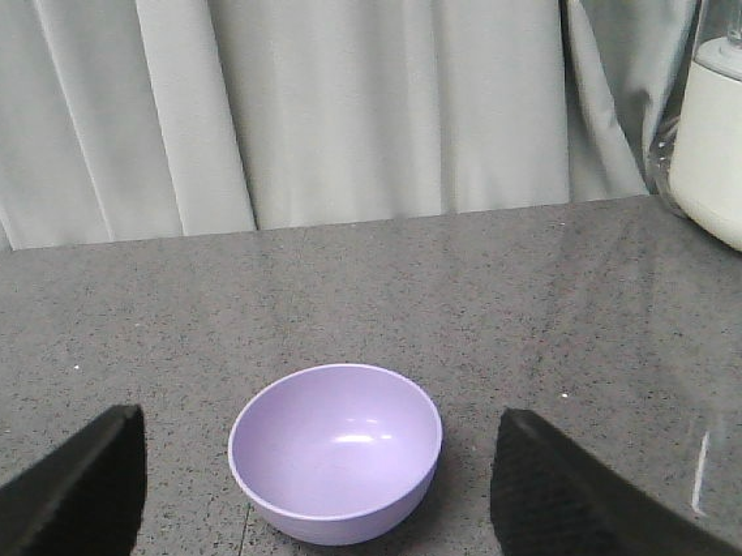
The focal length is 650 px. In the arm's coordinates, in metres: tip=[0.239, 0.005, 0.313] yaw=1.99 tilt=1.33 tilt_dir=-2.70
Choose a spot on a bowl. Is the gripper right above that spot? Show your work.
Bowl: at (334, 447)
Spot straight below the gripper: below the image
Error right in the image: about -0.010 m
Error up in the image: about 0.227 m
Image right, in the arm's axes = (cos(yaw), sin(yaw)) = (cos(1.99), sin(1.99)) = (-0.407, 0.913)
Image up, in the arm's axes = (-sin(yaw), cos(yaw)) = (-0.913, -0.407)
Move = error right * image right + error up * image up = -0.010 * (-0.407, 0.913) + 0.227 * (-0.913, -0.407) = (-0.203, -0.102) m
Goal = tip + move = (0.239, 0.005) + (-0.203, -0.102) = (0.036, -0.097) m
Distance to move = sqrt((-0.203)^2 + (-0.102)^2) = 0.227 m
Lined up (within 0.02 m)? 0.227 >= 0.02, so no
